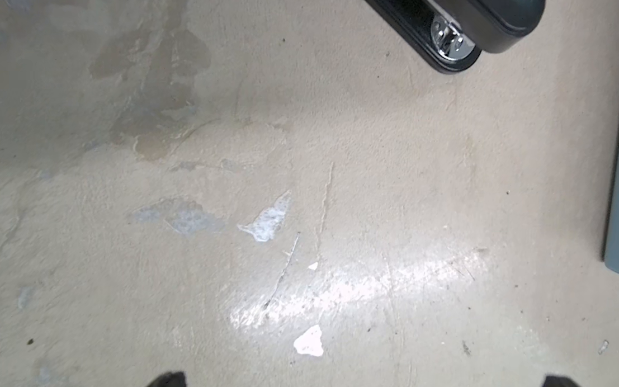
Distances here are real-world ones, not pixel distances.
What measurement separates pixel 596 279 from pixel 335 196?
203 mm

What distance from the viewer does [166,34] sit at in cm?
17.8

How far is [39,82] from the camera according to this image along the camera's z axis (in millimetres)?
175

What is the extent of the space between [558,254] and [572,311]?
44 millimetres

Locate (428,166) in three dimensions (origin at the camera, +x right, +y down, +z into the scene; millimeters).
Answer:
(68, -14, 207)

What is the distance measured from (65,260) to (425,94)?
0.189 meters

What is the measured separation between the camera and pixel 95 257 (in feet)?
0.625

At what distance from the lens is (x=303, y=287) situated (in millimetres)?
208

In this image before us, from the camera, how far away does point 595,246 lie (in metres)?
0.236

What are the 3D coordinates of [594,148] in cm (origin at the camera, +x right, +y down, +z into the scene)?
(19.0, -2.8, 22.2)

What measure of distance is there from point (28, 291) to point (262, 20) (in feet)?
0.507

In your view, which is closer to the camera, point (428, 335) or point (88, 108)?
point (88, 108)

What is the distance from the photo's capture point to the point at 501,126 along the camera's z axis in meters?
0.210

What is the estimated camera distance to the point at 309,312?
212 millimetres

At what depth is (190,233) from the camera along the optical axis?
19.5cm

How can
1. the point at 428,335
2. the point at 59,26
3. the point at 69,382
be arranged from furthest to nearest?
the point at 428,335
the point at 69,382
the point at 59,26

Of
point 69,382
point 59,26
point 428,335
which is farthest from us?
point 428,335

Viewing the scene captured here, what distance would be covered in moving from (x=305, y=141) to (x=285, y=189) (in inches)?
0.99

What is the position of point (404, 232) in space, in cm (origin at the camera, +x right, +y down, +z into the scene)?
(5.6, 2.1, 21.2)

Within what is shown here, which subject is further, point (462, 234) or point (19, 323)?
point (462, 234)

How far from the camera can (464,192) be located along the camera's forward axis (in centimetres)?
21.3

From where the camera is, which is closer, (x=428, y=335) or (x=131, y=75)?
(x=131, y=75)

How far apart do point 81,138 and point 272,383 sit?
148mm
